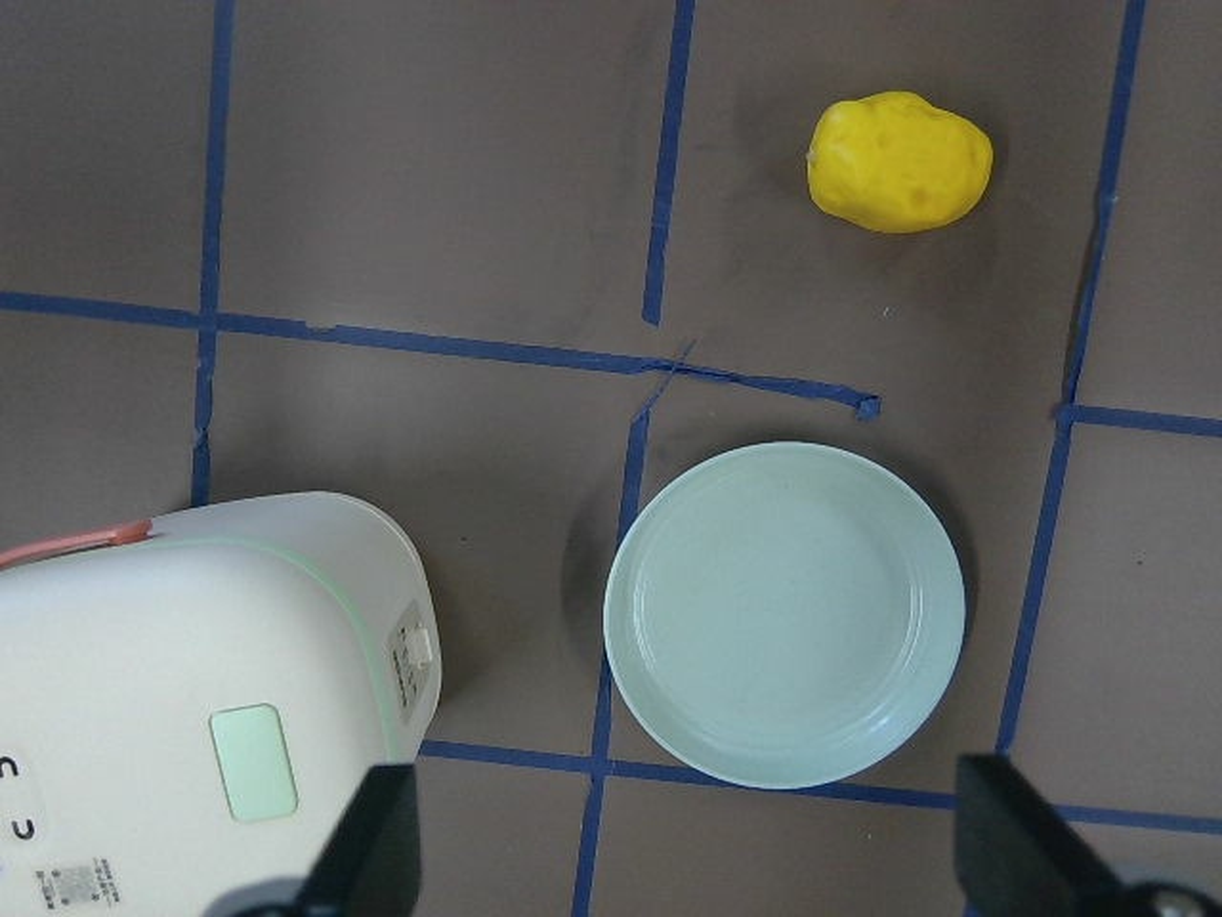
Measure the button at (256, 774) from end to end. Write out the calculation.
True size: about 4.4 cm
Opposite edges: (241, 709), (267, 818)
Size in the image = sqrt((267 - 241)^2 + (818 - 709)^2) = 112 px
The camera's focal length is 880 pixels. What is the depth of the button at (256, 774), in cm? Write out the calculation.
Distance = focal length * true size / size in the image = 880 * 4.4 / 112 = 34.6 cm
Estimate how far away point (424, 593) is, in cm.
47.2
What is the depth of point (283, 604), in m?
0.335
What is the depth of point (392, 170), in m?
0.478
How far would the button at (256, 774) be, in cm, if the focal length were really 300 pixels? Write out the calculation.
Distance = focal length * true size / size in the image = 300 * 4.4 / 112 = 11.8 cm
